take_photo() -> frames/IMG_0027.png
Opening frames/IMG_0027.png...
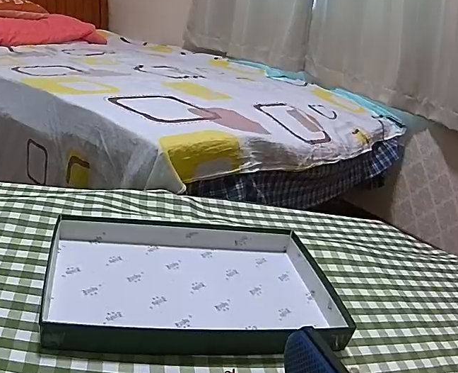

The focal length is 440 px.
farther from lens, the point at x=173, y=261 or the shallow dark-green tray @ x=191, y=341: The point at x=173, y=261
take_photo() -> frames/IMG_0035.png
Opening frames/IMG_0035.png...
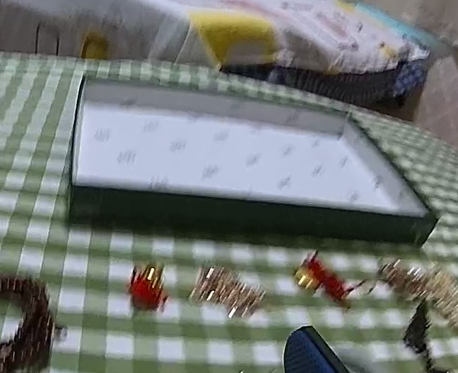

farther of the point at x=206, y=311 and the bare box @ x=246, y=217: The bare box @ x=246, y=217
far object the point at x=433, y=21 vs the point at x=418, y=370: The point at x=433, y=21
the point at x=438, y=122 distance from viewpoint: 1.782 m
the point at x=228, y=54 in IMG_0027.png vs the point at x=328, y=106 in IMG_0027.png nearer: The point at x=328, y=106 in IMG_0027.png
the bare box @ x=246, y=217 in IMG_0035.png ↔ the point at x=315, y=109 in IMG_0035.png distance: 0.257 m
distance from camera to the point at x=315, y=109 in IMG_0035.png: 0.531 m
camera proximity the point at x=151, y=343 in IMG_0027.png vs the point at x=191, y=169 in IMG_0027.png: The point at x=151, y=343 in IMG_0027.png
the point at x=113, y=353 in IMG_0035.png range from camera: 0.214 m
